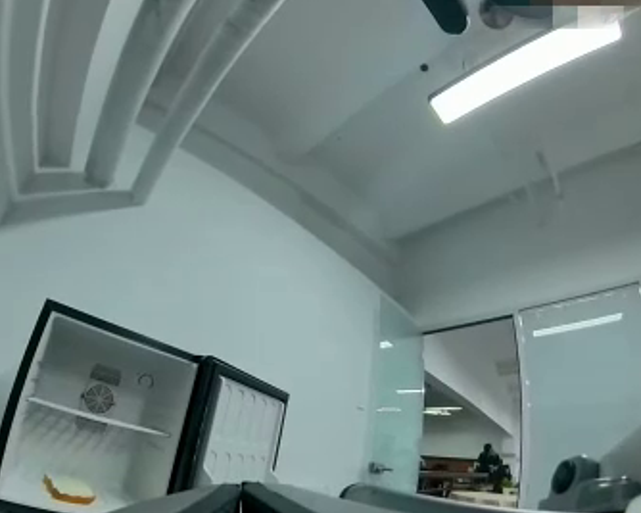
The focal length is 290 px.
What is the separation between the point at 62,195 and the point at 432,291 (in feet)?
9.534

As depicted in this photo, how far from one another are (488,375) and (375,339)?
9.007 ft

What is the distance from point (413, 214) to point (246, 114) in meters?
1.687

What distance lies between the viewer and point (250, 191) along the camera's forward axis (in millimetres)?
1891

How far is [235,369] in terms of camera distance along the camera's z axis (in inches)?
27.43

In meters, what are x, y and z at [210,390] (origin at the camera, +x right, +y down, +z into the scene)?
(-0.250, 0.313, 0.591)

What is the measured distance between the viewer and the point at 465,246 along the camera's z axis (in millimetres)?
2788

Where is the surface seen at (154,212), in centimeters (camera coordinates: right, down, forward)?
(-79.2, -25.4, 129.1)

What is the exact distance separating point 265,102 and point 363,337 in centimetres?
179.2

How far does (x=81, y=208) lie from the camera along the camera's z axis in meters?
1.018

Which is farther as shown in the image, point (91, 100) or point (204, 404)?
point (91, 100)

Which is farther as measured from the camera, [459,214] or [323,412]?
[459,214]

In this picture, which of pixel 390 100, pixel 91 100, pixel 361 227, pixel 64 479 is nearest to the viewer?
pixel 64 479

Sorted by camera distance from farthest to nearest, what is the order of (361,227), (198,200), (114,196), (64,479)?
1. (361,227)
2. (198,200)
3. (114,196)
4. (64,479)

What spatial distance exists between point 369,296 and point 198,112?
74.74 inches

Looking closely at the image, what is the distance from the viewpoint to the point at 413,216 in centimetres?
285.5

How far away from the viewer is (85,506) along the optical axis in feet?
1.062

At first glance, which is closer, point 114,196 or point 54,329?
point 54,329

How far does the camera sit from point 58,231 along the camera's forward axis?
2.947 ft

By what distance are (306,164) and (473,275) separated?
1.724 meters

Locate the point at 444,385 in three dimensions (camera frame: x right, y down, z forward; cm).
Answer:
(158.3, 147.0, 335.4)

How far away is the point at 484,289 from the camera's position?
252.9 centimetres

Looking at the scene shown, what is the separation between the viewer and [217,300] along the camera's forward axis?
4.428 feet
